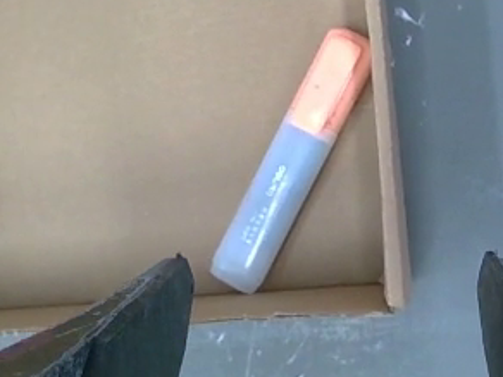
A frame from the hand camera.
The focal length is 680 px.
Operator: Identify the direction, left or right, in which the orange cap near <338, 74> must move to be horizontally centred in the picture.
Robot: Left.
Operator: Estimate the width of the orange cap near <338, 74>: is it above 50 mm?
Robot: No.
